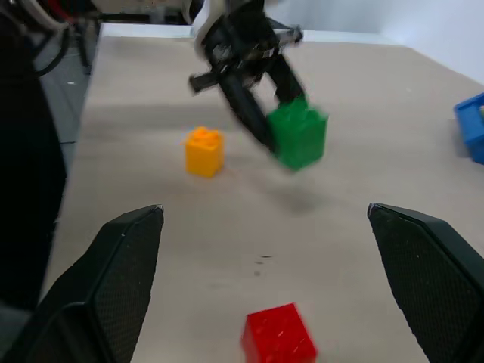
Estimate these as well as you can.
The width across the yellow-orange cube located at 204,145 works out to 3.7 cm.
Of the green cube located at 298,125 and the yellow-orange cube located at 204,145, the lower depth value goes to the green cube.
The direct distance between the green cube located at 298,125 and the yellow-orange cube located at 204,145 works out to 8.7 cm.
